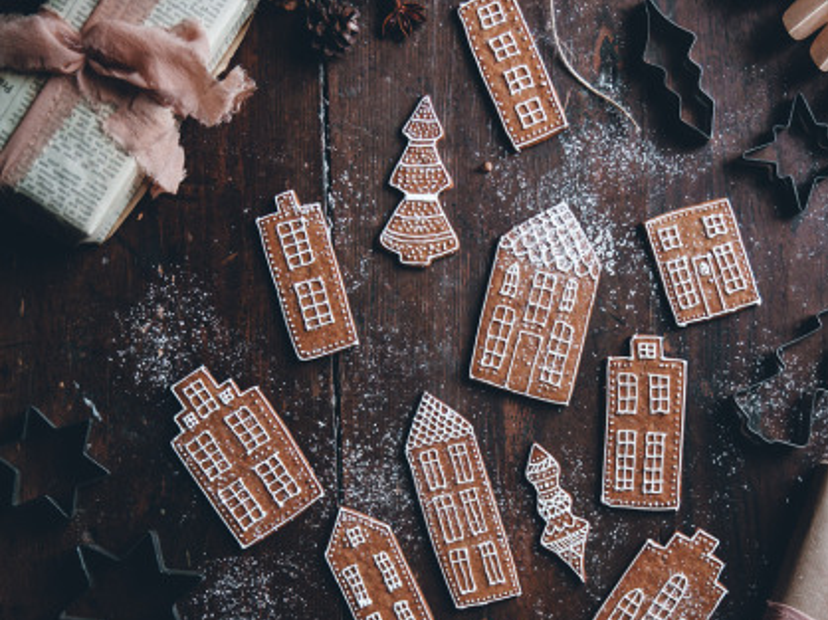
Query: What's the camera depth reading for the tall gingerbread house cookie at column 460, row 506, in cm? Reply in plain English.
Result: Depth: 65.5 cm.
Query: What distance separates the spot at pixel column 62, row 177 from the tall gingerbread house cookie at column 460, row 506, in cm? Reply in plain English.
Result: Roughly 24.6 cm in a straight line.
Query: I'm wondering how far the spot at pixel column 86, row 175 is from the spot at pixel column 381, row 414. (in cm) Reply in plain English.
Result: Around 18.1 cm, point to point.
Query: What's the camera depth reading for the spot at pixel column 381, row 414, in cm? Reply in plain English.
Result: Looks like 65.7 cm.
Query: Give me the range from the camera to the spot at pixel column 86, row 175. (in cm) Reply in plain English.
Result: The camera is 60.8 cm from the spot at pixel column 86, row 175.
Query: how about the spot at pixel column 62, row 177, is it farther than 100 cm from the camera
True or false?
Result: False.
